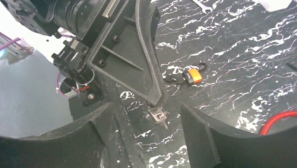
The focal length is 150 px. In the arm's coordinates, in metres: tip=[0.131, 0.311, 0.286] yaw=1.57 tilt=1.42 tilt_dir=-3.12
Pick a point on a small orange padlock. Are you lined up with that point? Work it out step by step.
Small orange padlock: at (193, 75)
Spot straight below the gripper: (147, 105)
Gap right in the image: about 0.100 m
Gap up in the image: about 0.187 m
Image right, in the arm's axes = (cos(yaw), sin(yaw)) = (cos(1.57), sin(1.57)) = (0.001, 1.000)
Image up, in the arm's axes = (-sin(yaw), cos(yaw)) = (-1.000, 0.001)
Move = gap right * image right + gap up * image up = 0.100 * (0.001, 1.000) + 0.187 * (-1.000, 0.001) = (-0.187, 0.100) m
Goal = tip + move = (0.131, 0.311) + (-0.187, 0.100) = (-0.056, 0.411) m
Distance to move = sqrt((-0.187)^2 + 0.100^2) = 0.212 m
Lined up (within 0.02 m)? 0.212 >= 0.02, so no
